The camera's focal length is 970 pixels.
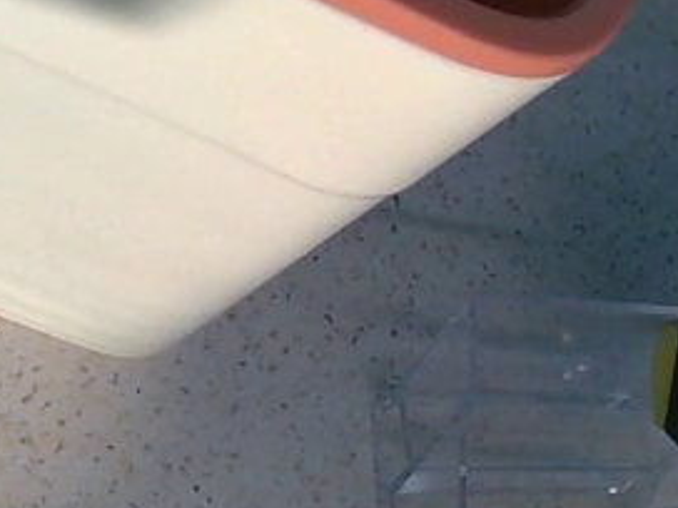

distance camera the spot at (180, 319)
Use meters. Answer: 0.262 m.
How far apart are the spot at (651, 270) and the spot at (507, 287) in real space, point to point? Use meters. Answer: Estimated: 0.077 m.
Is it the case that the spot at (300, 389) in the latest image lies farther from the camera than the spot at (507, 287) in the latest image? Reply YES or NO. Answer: NO
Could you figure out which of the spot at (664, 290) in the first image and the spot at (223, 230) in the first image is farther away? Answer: It's the spot at (664, 290) in the first image.
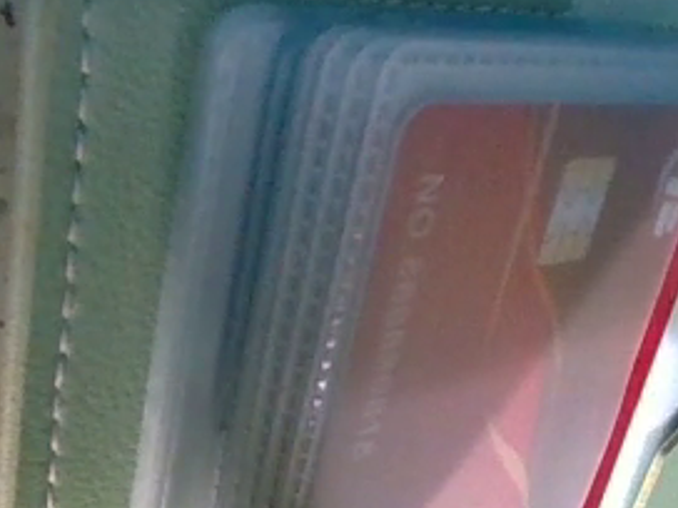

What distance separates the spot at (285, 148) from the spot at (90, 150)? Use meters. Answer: About 0.014 m.
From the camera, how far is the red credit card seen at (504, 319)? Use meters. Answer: About 0.094 m from the camera.
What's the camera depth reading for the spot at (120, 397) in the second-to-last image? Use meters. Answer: I'd say 0.298 m.
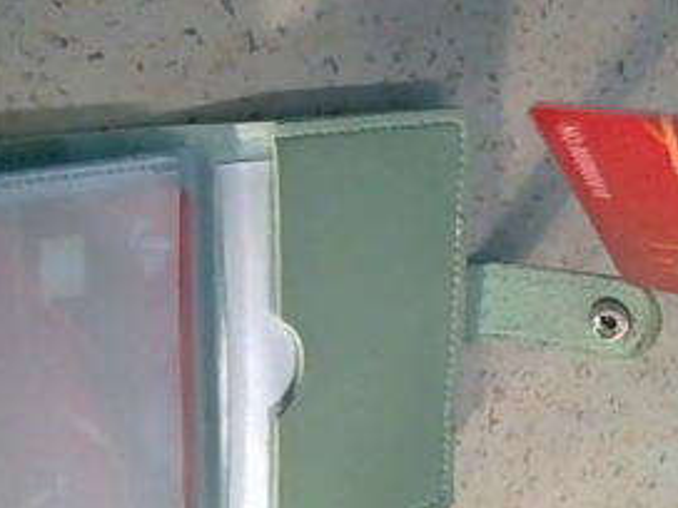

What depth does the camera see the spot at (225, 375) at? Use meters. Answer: The depth is 0.197 m.
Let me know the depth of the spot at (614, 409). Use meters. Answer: Looks like 0.317 m.
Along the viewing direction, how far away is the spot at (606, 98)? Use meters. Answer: Close to 0.282 m.
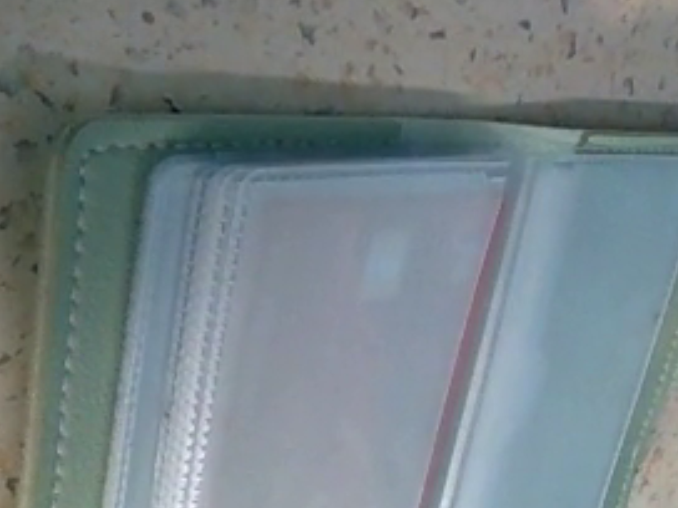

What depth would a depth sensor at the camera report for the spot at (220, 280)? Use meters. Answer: The camera is 0.121 m from the spot at (220, 280).
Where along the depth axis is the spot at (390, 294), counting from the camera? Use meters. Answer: The depth is 0.143 m.
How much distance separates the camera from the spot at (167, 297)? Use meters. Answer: The camera is 0.118 m from the spot at (167, 297).
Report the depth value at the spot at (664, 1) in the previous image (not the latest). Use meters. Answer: Roughly 0.292 m.
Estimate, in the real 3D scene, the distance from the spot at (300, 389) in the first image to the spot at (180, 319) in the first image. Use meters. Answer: Best guess: 0.075 m.
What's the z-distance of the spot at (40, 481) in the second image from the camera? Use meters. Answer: Depth: 0.081 m.
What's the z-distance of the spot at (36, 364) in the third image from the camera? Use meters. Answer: It's 0.162 m away.
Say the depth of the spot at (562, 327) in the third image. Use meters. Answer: It's about 0.248 m away.
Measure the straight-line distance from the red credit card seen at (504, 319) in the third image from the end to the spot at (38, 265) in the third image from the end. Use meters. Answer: The distance is about 0.044 m.
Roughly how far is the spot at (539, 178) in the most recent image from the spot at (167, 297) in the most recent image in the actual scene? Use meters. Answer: Best guess: 0.076 m.
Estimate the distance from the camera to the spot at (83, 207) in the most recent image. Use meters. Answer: Around 0.110 m.
